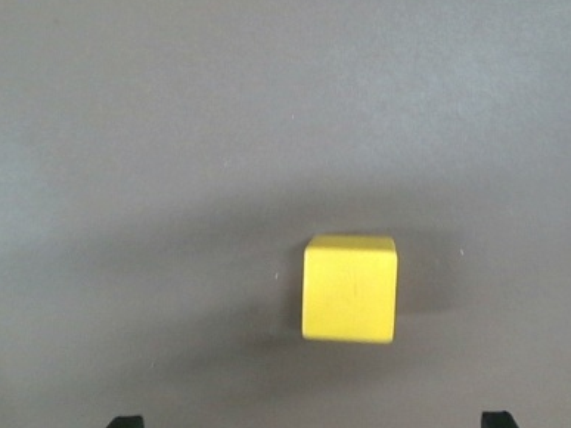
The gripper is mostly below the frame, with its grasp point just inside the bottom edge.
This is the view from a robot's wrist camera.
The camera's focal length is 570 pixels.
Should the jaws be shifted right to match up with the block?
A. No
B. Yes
B

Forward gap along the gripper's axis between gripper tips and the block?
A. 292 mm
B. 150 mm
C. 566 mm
B

